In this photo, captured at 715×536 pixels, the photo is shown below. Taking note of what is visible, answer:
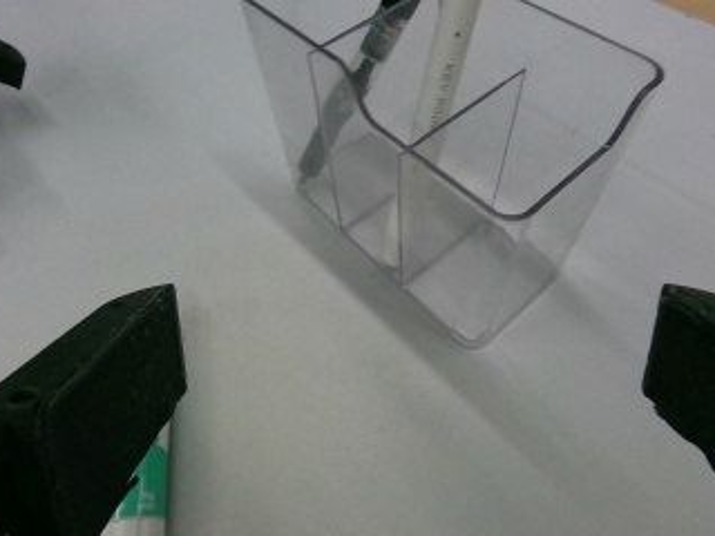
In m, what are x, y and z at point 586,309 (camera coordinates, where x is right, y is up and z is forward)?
(0.097, -0.017, 0.202)

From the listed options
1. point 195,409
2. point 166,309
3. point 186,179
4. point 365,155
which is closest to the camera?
point 166,309

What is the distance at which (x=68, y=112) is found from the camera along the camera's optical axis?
30.2cm

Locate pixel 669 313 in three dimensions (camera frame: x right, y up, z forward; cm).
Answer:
(5.3, -0.8, 8.0)

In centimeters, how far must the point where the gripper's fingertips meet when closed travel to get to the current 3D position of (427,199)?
4.6

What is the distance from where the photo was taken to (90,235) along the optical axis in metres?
0.246

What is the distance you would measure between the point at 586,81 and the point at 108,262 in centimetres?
21.8

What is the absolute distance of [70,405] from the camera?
6.1cm

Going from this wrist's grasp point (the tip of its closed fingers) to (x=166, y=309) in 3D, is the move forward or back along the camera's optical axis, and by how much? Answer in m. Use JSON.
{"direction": "back", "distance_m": 0.026}

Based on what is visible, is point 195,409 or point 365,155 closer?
point 365,155

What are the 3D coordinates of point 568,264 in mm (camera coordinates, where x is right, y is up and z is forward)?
(94, 1, 214)

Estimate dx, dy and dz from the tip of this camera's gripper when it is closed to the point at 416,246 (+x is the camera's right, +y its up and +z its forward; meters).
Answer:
(0.010, 0.014, 0.063)

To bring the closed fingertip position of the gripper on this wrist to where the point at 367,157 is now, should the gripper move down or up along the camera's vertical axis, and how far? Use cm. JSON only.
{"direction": "up", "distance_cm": 4.3}

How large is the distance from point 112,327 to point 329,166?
13.2cm

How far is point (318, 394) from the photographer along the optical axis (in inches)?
7.58

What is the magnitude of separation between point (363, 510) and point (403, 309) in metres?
0.080

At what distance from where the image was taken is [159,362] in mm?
83

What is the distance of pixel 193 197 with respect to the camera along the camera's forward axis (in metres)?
0.255

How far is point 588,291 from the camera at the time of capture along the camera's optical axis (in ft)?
0.677

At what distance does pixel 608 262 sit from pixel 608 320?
29 millimetres

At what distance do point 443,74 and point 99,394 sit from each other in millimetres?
148

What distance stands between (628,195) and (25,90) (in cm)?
36.7

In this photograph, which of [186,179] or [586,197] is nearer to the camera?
[586,197]

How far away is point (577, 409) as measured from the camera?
181 millimetres

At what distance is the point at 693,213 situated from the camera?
0.731ft

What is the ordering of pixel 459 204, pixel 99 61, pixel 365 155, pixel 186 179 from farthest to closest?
1. pixel 99 61
2. pixel 186 179
3. pixel 365 155
4. pixel 459 204

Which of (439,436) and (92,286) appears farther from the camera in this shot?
(92,286)
